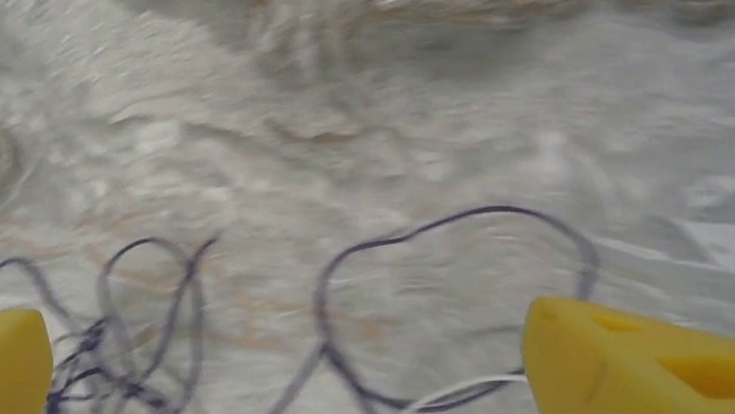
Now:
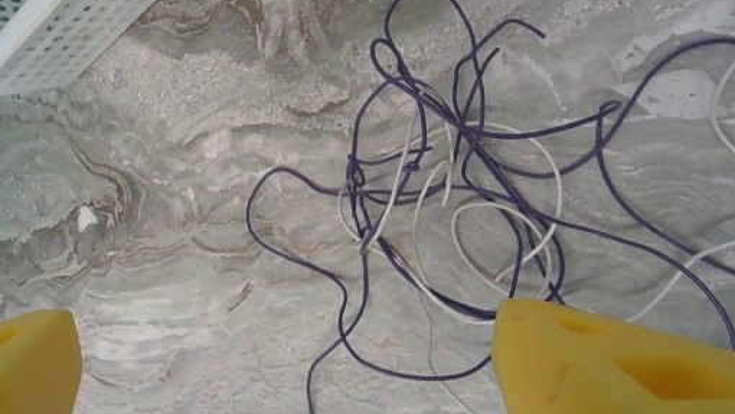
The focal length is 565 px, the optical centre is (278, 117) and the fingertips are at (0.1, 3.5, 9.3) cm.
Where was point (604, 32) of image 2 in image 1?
[679, 158]
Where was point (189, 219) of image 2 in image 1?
[88, 221]
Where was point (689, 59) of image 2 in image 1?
out of view
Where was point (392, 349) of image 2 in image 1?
out of view
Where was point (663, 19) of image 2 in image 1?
out of view
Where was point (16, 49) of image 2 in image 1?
out of view
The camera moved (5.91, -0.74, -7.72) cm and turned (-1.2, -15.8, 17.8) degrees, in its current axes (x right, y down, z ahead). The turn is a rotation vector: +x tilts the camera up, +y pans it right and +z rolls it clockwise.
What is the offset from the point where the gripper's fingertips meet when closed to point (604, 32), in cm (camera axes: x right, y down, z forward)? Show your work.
Match in image 1: (679, 158)
Lens distortion: small
With the camera's turn undone = (679, 158) rotated by (1.2, 15.8, -17.8) degrees = (966, -34)
Shift in x = 966 - 604 = 362 px
Pixels from centre = 966 - 278 = 688 px
Depth = (focal length * move right - pixels from centre * move ahead) / shift = (565 * 5.91 - 688 * (-7.72)) / 362 = (3339.15 - (-5311.36)) / 362 = 8650.51 / 362 = 23.9 cm
Right of the camera = (x - centre x) * depth / focal length = (604 - 278) * 23.9 / 565 = 13.8 cm
Down from the camera = (y - centre y) * depth / focal length = (32 - 117) * 23.9 / 565 = -3.6 cm
From the fingertips = (right, down, depth) - fingertips = (13.8, -3.6, 23.9) - (0.1, 3.5, 9.3) = (13.7, -7.1, 14.6) cm
Between the fingers? no
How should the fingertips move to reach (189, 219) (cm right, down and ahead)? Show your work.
Match in image 1: (88, 221)
Lens distortion: small
With the camera's turn undone = (88, 221) rotated by (1.2, 15.8, -17.8) degrees = (285, 232)
Shift in x = 285 - 189 = 96 px
Pixels from centre = 285 - 278 = 7 px
Depth = (focal length * move right - pixels from centre * move ahead) / shift = (565 * 5.91 - 7 * (-7.72)) / 96 = (3339.15 - (-54.04)) / 96 = 3393.19 / 96 = 35.3 cm
Right of the camera = (x - centre x) * depth / focal length = (189 - 278) * 35.3 / 565 = -5.6 cm
Down from the camera = (y - centre y) * depth / focal length = (219 - 117) * 35.3 / 565 = 6.4 cm
From the fingertips = (right, down, depth) - fingertips = (-5.6, 6.4, 35.3) - (0.1, 3.5, 9.3) = (-5.7, 2.9, 26.0) cm
Between the fingers? no
